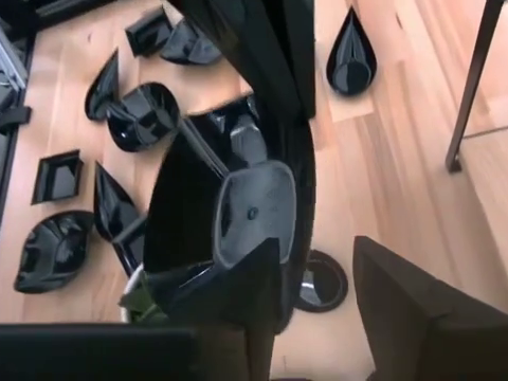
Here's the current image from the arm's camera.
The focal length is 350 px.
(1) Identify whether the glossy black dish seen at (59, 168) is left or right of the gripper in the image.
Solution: Left
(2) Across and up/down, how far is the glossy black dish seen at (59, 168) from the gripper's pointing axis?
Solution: 28.7 cm left, 6.2 cm down
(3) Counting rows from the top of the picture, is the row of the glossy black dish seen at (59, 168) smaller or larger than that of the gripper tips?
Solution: Smaller
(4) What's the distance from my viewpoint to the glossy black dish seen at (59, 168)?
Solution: Approximately 41.4 cm
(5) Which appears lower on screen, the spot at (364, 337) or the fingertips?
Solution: The spot at (364, 337)
